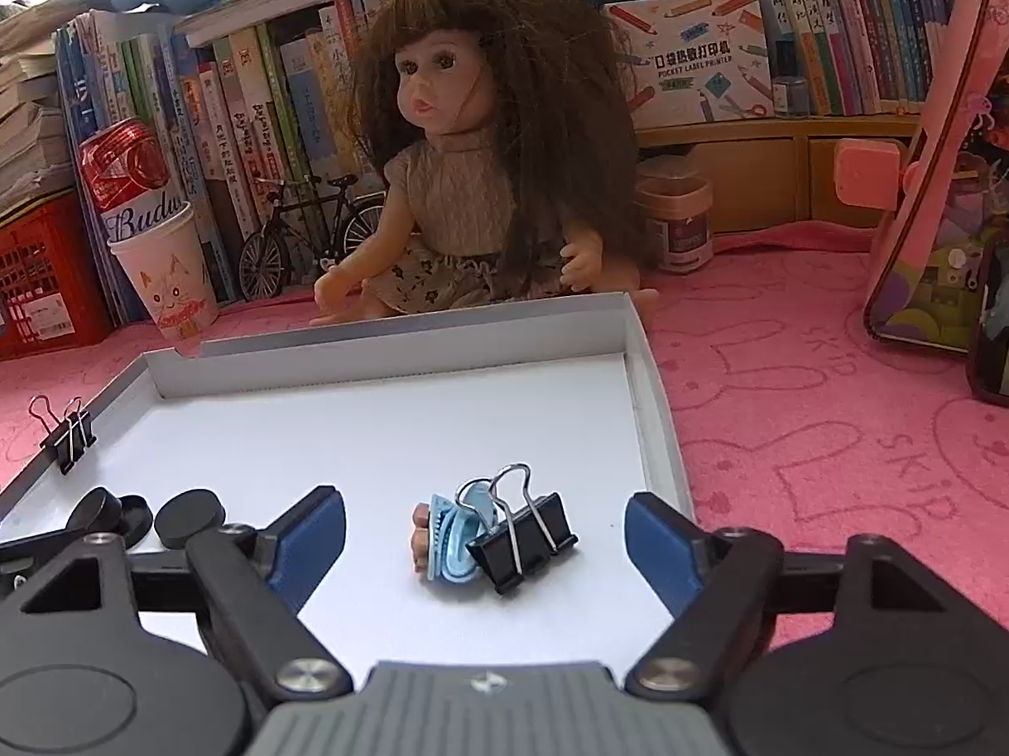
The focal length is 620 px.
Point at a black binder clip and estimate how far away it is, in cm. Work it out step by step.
Location: (528, 538)
Opposite edges: (472, 555), (556, 494)
Apparent size = sqrt((556 - 472)**2 + (555 - 494)**2) = 104 px
Actual size ~ 3.5 cm
Depth = focal length * actual size / apparent size = 620 * 3.5 / 104 = 20.9 cm
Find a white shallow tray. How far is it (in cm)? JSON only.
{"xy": [385, 410], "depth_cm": 30.8}
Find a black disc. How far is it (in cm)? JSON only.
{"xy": [197, 511], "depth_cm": 24.0}
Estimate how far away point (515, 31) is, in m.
0.31
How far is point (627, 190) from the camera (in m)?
0.36
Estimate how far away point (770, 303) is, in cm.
34.5
